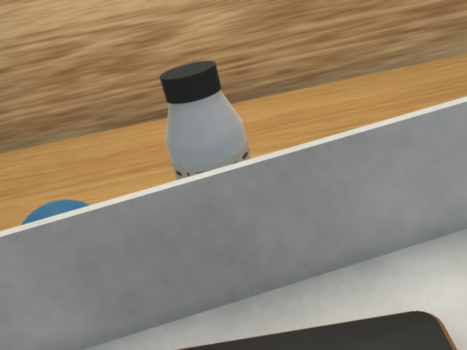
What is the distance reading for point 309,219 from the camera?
0.235 meters

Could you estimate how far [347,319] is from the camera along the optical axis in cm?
21.8

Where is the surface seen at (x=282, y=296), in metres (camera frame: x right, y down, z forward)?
(0.024, 0.061, 0.241)

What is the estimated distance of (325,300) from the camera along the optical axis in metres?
0.232

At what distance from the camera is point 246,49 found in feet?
1.826

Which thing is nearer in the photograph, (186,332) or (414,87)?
(186,332)

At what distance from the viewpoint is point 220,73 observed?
569 millimetres

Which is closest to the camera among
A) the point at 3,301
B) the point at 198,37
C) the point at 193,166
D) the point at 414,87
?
the point at 3,301

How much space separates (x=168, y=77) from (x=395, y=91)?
30.7cm

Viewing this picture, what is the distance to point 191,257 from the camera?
230 millimetres

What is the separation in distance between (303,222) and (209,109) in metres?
0.074

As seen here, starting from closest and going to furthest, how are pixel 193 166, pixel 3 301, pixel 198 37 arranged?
pixel 3 301
pixel 193 166
pixel 198 37

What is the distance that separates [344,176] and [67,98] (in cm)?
44.6

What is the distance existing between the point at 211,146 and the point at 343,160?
6.6cm

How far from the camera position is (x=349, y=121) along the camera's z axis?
43.5 cm

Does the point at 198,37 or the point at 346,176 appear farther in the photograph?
the point at 198,37

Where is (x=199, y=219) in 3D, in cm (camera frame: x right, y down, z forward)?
(-1.6, 2.1, 22.3)

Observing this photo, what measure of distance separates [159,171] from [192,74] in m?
0.203

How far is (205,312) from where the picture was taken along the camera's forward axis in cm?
24.3

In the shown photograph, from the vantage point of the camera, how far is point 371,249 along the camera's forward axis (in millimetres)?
249

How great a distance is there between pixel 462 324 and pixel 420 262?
0.146ft

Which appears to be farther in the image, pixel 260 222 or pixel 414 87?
pixel 414 87

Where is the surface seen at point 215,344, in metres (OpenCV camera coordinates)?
(-0.008, 0.075, 0.211)
